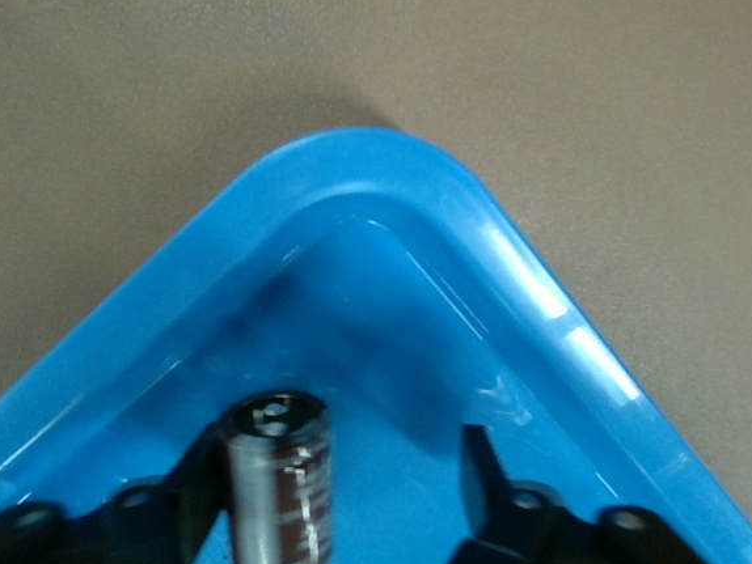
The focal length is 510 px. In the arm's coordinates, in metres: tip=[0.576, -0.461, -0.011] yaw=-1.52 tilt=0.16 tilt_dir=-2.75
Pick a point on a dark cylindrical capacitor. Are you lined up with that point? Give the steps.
Dark cylindrical capacitor: at (279, 495)
Spot straight below the gripper: (345, 461)
Error right in the image ≈ -0.015 m
Error up in the image ≈ 0.016 m (measured in the arm's xy plane; from this camera angle, the point appears below the landing spot)
Image right, in the arm's axes = (cos(yaw), sin(yaw)) = (cos(-1.52), sin(-1.52)) = (0.051, -0.999)
Image up, in the arm's axes = (-sin(yaw), cos(yaw)) = (0.999, 0.051)
Move = error right * image right + error up * image up = -0.015 * (0.051, -0.999) + 0.016 * (0.999, 0.051) = (0.015, 0.016) m
New position = tip + move = (0.576, -0.461) + (0.015, 0.016) = (0.591, -0.445) m
Distance to move = sqrt(0.015^2 + 0.016^2) = 0.022 m
Lined up (within 0.02 m)? 0.022 >= 0.02, so no
